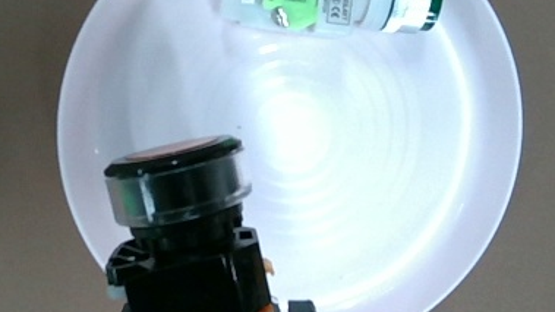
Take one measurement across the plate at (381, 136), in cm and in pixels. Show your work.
Physical size ≈ 18.4 cm
Opposite edges: (83, 29), (511, 189)
Size in the image = sqrt((511 - 83)^2 + (189 - 29)^2) = 457 px
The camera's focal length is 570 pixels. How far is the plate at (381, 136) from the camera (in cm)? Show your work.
Distance from the camera = focal length * physical size / size in the image = 570 * 18.4 / 457 = 22.9 cm
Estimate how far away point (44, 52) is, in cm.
22.6
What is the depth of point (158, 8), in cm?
22.2
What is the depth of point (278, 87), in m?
0.23
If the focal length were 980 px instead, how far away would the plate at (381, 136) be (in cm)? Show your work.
Distance from the camera = focal length * physical size / size in the image = 980 * 18.4 / 457 = 39.5 cm
